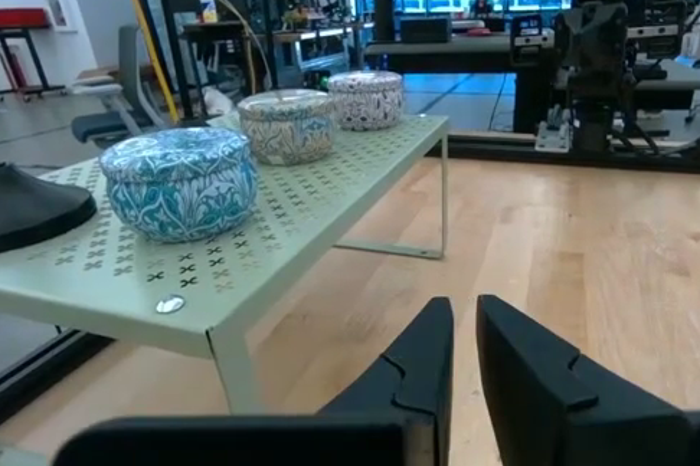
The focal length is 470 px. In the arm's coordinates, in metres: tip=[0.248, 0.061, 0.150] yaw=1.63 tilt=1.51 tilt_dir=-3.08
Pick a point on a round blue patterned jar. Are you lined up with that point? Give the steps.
Round blue patterned jar: at (179, 173)
Where the gripper would land, going straight down: below the image
Offset right in the image ≈ -0.104 m
Offset up in the image ≈ 0.084 m
Image right, in the arm's axes = (cos(yaw), sin(yaw)) = (cos(1.63), sin(1.63)) = (-0.059, 0.998)
Image up, in the arm's axes = (-sin(yaw), cos(yaw)) = (-0.998, -0.059)
Move = offset right × image right + offset up × image up = -0.104 × (-0.059, 0.998) + 0.084 × (-0.998, -0.059) = (-0.078, -0.109) m
New position = tip + move = (0.248, 0.061) + (-0.078, -0.109) = (0.170, -0.048) m
Distance to move = √((-0.078)² + (-0.109)²) = 0.134 m
Lined up (within 0.02 m)? 0.134 ≥ 0.02, so no
